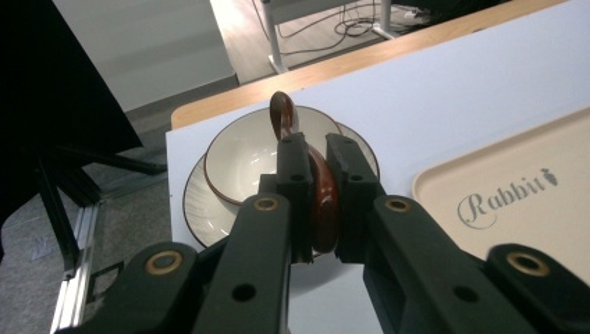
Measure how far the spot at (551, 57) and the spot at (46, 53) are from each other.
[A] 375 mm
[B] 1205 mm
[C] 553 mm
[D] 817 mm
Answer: B
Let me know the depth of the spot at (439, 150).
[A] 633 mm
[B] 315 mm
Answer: B
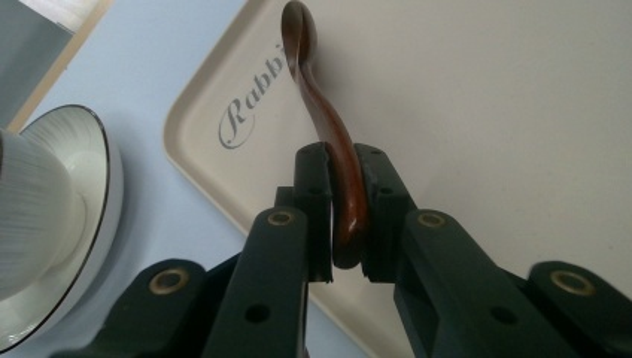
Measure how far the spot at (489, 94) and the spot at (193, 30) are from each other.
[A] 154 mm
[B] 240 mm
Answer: B
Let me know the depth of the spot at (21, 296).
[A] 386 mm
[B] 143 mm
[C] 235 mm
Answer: C
